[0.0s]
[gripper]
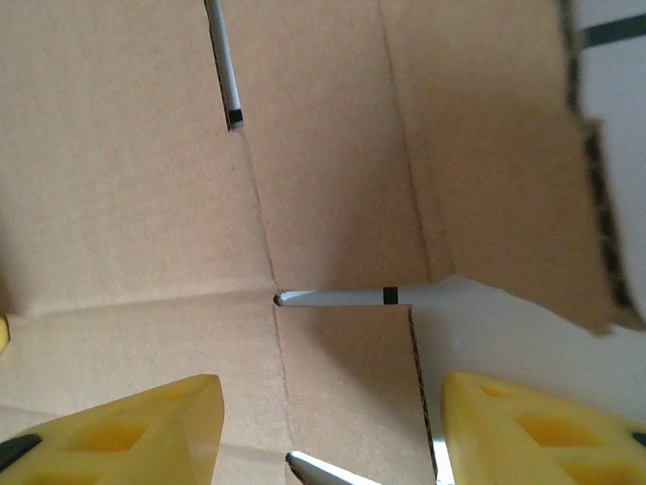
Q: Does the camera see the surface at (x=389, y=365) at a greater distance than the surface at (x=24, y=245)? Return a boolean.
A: False
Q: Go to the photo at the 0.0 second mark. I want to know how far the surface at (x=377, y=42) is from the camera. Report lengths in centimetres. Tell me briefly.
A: 9.9 centimeters or so.
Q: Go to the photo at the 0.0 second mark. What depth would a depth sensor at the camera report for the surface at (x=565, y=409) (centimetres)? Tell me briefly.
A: Somewhere near 7.0 centimeters.
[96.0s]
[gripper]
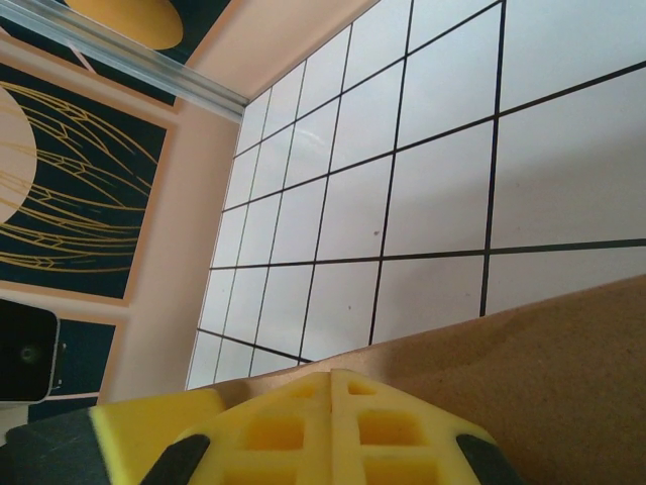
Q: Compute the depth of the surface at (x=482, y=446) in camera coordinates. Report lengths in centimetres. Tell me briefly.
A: It's roughly 6.0 centimeters from the lens.
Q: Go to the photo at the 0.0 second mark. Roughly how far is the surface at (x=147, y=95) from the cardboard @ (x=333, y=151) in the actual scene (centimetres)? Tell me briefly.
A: Just about 8.4 centimeters.
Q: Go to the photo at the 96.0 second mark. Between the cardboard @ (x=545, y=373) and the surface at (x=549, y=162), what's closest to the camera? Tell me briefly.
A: The cardboard @ (x=545, y=373), by the look of it.
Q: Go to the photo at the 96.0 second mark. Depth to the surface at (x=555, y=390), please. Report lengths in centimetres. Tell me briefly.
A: Close to 6.4 centimeters.
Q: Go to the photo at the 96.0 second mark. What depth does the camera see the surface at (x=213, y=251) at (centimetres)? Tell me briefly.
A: 67.7 centimeters or so.
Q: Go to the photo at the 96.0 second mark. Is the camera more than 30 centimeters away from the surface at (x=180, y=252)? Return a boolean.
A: True
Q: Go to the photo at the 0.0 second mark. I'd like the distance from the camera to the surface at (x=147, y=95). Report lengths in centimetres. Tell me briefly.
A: It's about 14.6 centimeters away.
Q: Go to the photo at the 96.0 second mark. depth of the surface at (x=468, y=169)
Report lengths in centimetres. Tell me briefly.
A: Roughly 29.4 centimeters.
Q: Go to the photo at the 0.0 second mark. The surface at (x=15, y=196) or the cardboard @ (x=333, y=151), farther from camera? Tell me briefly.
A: The surface at (x=15, y=196) is more distant.
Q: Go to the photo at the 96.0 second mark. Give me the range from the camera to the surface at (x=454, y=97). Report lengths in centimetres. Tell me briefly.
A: Maybe 32.2 centimeters.
